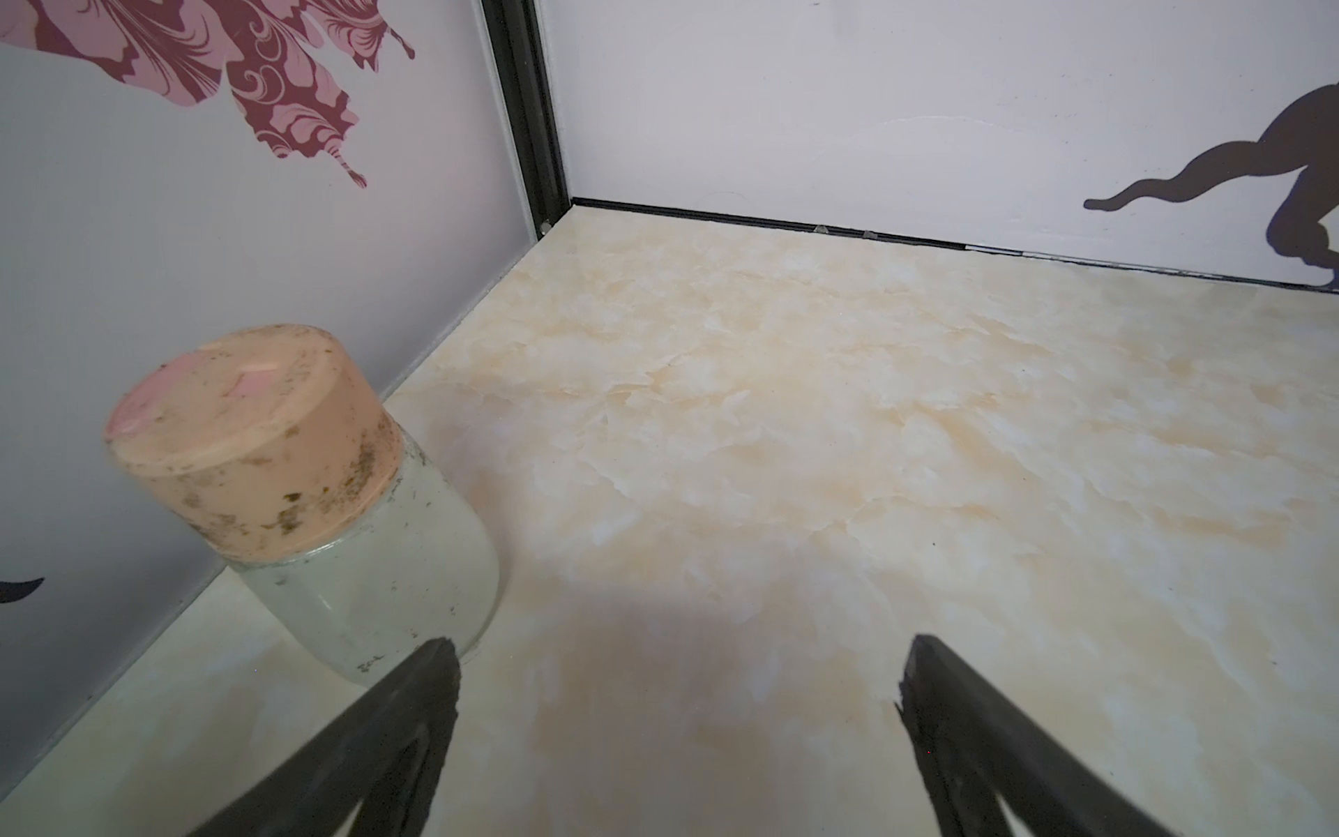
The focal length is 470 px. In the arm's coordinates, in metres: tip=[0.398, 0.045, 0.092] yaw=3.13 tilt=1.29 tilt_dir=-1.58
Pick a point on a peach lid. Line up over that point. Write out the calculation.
Peach lid: pixel (290, 448)
Where the gripper would land: (678, 759)
Error right in the picture ≈ -0.089 m
Error up in the picture ≈ 0.037 m
Picture right, in the arm's axes = (cos(yaw), sin(yaw)) = (cos(3.13), sin(3.13)) = (-1.000, 0.012)
Picture up, in the arm's axes = (-sin(yaw), cos(yaw)) = (-0.012, -1.000)
Move = error right * picture right + error up * picture up = -0.089 * (-1.000, 0.012) + 0.037 * (-0.012, -1.000) = (0.089, -0.038) m
New position = tip + move = (0.398, 0.045) + (0.089, -0.038) = (0.487, 0.007) m
Length of the move = sqrt(0.089^2 + (-0.038)^2) = 0.097 m
Lined up before the move (within 0.02 m)? 0.097 >= 0.02, so no
